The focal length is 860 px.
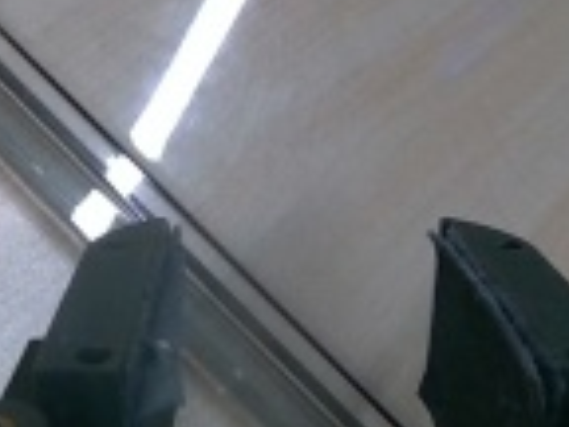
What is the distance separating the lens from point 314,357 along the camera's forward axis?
11.9 cm

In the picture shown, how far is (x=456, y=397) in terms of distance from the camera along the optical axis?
0.287 feet

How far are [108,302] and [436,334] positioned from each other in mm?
36

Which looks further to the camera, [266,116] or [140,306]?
[266,116]

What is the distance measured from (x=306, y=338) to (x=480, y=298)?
0.04 metres

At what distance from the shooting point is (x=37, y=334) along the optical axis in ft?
0.35

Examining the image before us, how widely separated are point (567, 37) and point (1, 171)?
0.11 m

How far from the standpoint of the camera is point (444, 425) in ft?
0.30

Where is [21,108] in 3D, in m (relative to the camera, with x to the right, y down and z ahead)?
(-0.038, -0.015, 0.121)

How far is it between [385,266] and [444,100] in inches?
1.38

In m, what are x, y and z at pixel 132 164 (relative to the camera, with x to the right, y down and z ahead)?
(-0.022, -0.007, 0.123)

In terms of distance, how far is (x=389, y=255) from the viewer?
13.1 cm

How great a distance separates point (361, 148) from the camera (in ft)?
0.45

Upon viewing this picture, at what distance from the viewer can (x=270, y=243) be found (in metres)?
0.12

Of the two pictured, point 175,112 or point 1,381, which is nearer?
point 1,381

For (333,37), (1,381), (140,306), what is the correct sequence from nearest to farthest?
(140,306) < (1,381) < (333,37)

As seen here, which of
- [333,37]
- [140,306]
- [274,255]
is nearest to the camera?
[140,306]

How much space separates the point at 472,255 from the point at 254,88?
60mm

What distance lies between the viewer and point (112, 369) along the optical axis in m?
0.07

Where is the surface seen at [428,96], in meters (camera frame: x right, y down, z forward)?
(0.024, -0.020, 0.147)

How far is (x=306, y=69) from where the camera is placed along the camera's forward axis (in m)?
0.14

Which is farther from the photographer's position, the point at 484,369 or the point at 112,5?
the point at 112,5
